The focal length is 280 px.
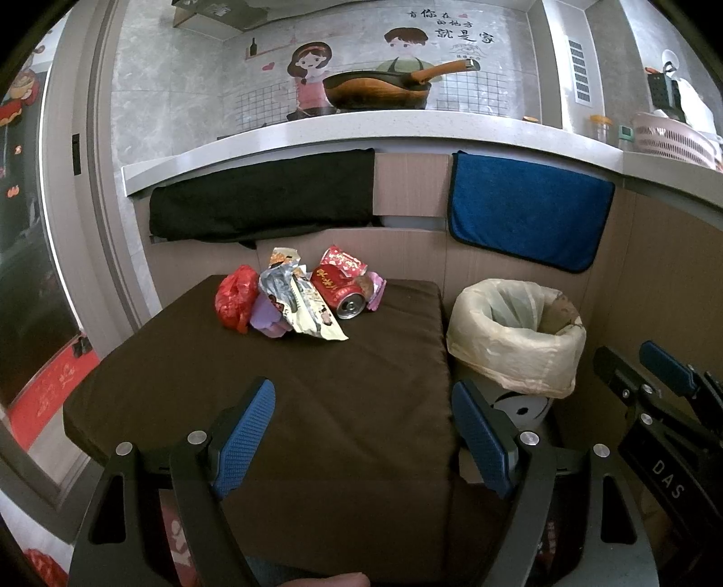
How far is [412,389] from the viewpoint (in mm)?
320

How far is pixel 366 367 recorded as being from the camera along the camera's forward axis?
358 millimetres

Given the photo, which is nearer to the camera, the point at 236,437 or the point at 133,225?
the point at 236,437

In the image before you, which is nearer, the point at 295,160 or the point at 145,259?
the point at 295,160

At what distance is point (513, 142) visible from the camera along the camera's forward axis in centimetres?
38.7

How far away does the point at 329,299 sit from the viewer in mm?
442

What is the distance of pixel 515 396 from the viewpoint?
382 mm

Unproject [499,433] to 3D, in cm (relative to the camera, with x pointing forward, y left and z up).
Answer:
(7.1, -4.2, -4.0)

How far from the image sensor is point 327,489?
20.9 centimetres

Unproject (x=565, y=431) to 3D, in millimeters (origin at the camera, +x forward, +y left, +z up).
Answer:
(572, -576, -361)

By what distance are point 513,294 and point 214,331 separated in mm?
564

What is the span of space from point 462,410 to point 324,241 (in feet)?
1.766

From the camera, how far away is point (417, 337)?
41.1 centimetres

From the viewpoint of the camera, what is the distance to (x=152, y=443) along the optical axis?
0.748 ft

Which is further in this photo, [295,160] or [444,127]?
[295,160]

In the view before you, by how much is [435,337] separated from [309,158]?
0.417m

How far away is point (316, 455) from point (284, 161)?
1.743 ft
